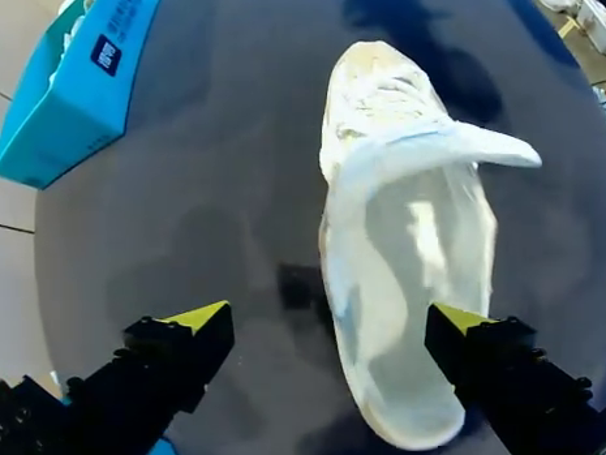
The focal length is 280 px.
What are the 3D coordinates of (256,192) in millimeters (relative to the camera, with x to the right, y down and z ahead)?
(-43, -32, 250)

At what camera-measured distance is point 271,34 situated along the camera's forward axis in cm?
27.5

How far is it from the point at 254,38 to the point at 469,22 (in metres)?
0.272

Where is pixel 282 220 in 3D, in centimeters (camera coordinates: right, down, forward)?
(-1.8, -0.6, 24.1)

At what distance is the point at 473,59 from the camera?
21.5 centimetres

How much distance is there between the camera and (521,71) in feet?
0.654

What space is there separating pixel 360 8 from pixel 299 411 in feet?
1.467

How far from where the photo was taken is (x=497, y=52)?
0.209 meters

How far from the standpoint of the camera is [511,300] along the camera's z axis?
186 millimetres

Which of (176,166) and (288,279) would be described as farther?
(176,166)

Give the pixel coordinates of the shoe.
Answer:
(405, 236)

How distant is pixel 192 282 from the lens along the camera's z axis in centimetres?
25.5

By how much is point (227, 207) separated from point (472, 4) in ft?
1.310

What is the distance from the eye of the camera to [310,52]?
25.8 cm

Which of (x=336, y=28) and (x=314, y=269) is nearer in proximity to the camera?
(x=314, y=269)

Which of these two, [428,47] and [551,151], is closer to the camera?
[551,151]

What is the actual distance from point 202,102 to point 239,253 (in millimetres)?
179

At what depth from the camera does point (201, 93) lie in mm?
284
